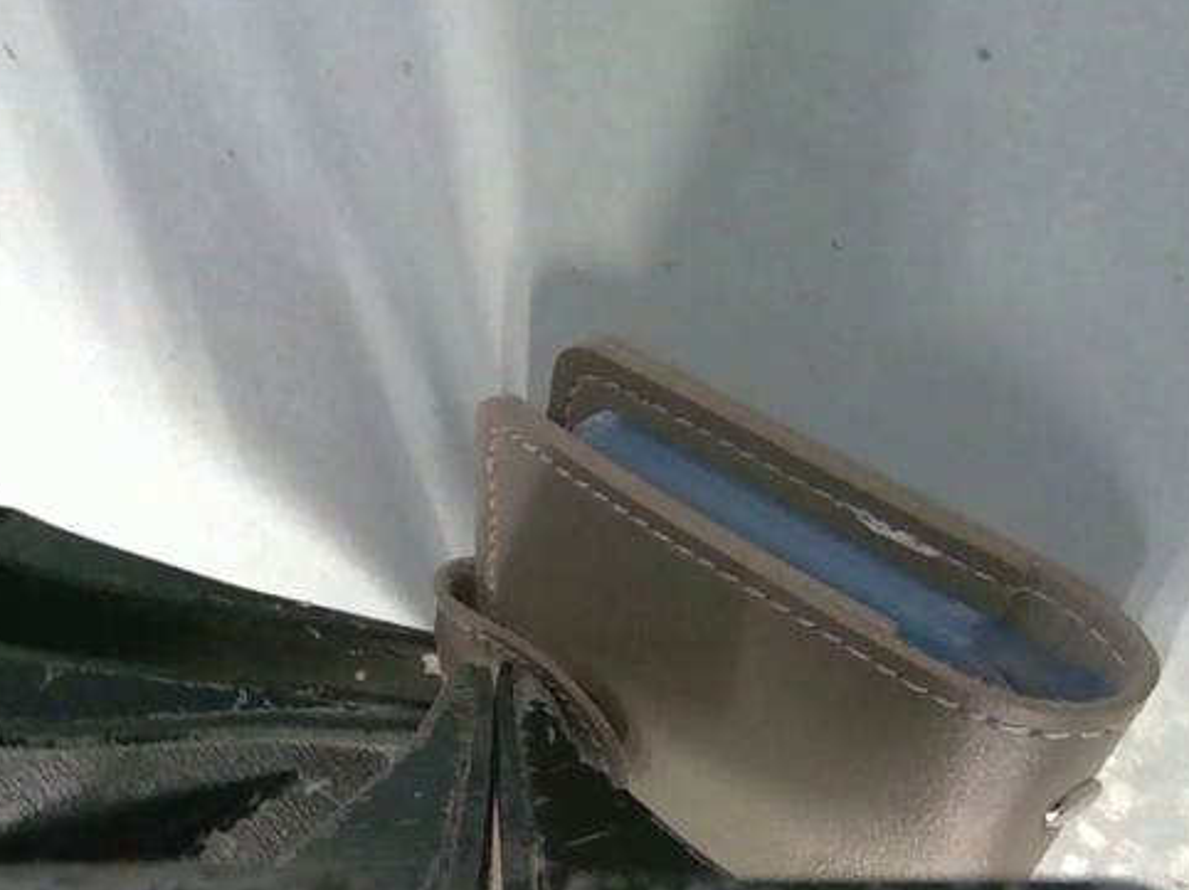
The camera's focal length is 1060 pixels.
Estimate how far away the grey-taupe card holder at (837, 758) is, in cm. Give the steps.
Real span: about 7.5 cm
Edge pixels: (479, 506), (1074, 810)
Apparent span = sqrt((1074 - 479)^2 + (810 - 506)^2) = 668 px
Depth = focal length * real span / apparent span = 1060 * 7.5 / 668 = 11.9 cm
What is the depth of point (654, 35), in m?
0.103
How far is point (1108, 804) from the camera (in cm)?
11.3
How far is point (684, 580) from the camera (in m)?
0.117
